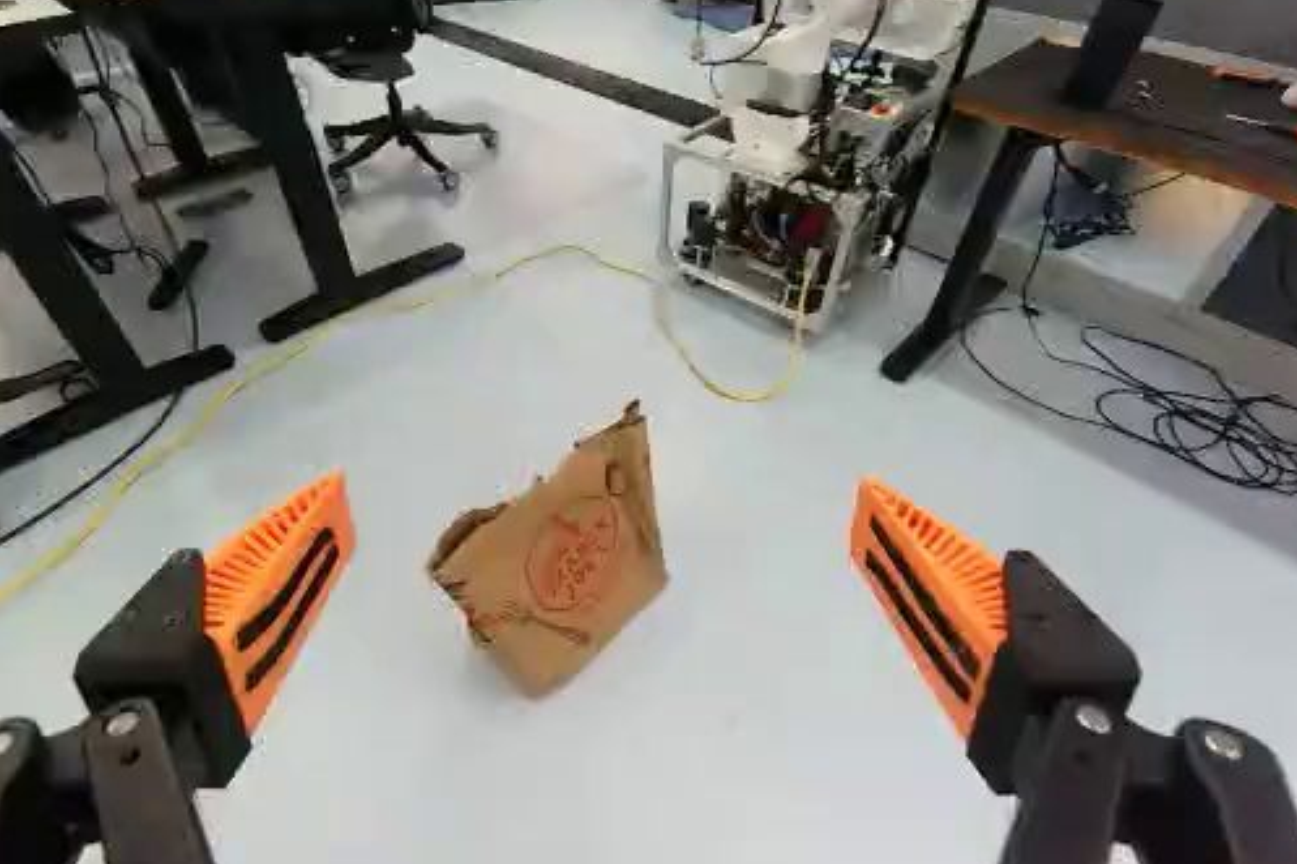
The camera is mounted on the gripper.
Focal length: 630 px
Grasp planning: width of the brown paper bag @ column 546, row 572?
around 33cm
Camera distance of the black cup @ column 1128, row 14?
around 94cm
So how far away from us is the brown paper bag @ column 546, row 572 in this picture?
around 89cm
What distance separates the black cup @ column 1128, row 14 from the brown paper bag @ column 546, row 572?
around 122cm
